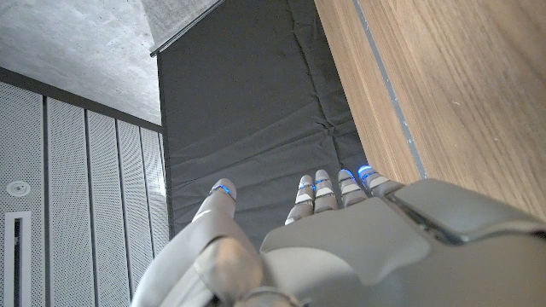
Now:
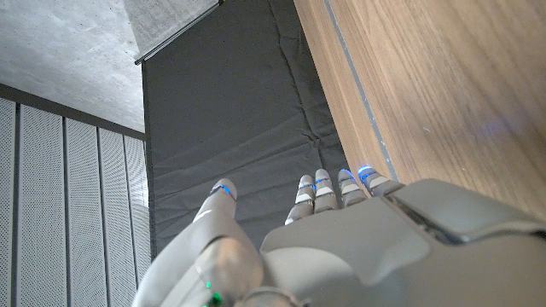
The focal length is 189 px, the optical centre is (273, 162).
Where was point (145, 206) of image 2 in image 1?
[162, 195]
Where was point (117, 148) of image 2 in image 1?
[134, 140]
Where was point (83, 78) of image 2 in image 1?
[102, 71]
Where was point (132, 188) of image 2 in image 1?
[149, 178]
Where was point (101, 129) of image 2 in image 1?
[119, 121]
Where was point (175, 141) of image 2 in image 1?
[190, 131]
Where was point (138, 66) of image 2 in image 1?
[153, 58]
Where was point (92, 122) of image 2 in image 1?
[111, 114]
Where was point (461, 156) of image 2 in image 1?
[494, 126]
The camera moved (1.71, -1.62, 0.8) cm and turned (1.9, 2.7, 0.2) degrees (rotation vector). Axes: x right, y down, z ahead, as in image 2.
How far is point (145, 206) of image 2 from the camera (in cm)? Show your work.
In image 1: (162, 195)
Lens distortion: small
Corrected for the turn = (162, 195) rotated by (-1.9, -2.7, -0.2) degrees = (149, 203)
Disparity in x = 149 - 145 = 4 px, too small to triangulate
Estimated depth ≈ 160.1 cm
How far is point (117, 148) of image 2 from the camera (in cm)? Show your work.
In image 1: (134, 140)
Lens distortion: small
Corrected for the turn = (134, 140) rotated by (-1.9, -2.7, -0.2) degrees = (120, 146)
Disparity in x = 120 - 117 = 3 px, too small to triangulate
Estimated depth ≈ 151.0 cm
